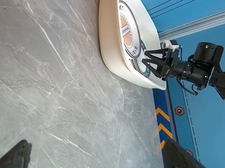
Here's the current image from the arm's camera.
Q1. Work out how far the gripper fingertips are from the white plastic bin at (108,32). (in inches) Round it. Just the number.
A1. 13

